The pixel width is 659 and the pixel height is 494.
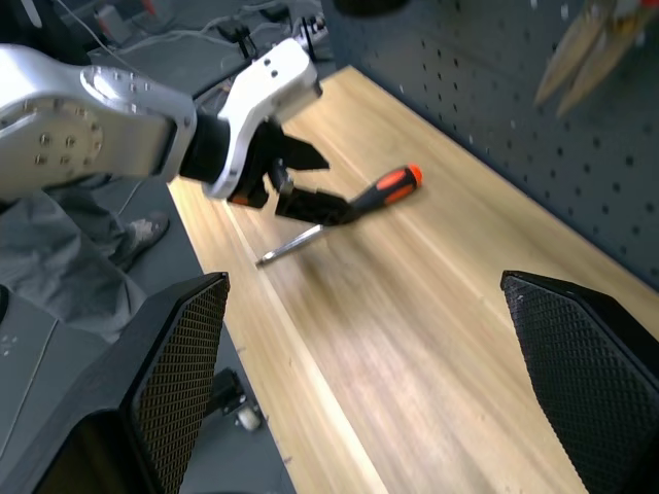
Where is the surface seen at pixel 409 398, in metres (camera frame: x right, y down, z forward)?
(0.063, 0.112, 0.298)

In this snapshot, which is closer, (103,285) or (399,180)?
(399,180)

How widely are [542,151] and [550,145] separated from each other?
1.2 cm

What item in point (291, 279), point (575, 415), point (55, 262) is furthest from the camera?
point (55, 262)

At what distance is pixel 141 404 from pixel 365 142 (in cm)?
44.5

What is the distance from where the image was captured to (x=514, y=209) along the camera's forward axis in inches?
14.63

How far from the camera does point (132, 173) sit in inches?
10.02

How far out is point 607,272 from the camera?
316 millimetres

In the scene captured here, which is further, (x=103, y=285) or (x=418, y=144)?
(x=103, y=285)

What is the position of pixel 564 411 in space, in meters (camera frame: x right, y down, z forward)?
(0.046, 0.032, 0.077)

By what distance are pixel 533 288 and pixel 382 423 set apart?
0.773 ft

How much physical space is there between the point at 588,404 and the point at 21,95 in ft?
0.803

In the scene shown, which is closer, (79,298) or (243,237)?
(243,237)

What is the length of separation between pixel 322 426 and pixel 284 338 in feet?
0.265

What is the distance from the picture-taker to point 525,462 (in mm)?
258

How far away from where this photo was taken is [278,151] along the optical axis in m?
0.304

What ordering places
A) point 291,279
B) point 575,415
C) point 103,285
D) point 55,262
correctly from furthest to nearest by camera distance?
1. point 103,285
2. point 55,262
3. point 291,279
4. point 575,415

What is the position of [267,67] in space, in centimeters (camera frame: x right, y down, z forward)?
(-3.7, -11.8, 26.6)

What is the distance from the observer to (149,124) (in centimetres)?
24.0

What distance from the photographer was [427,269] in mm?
357

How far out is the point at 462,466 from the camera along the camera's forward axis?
0.265 meters

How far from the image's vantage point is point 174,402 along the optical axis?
69mm

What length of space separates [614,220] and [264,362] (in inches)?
11.55
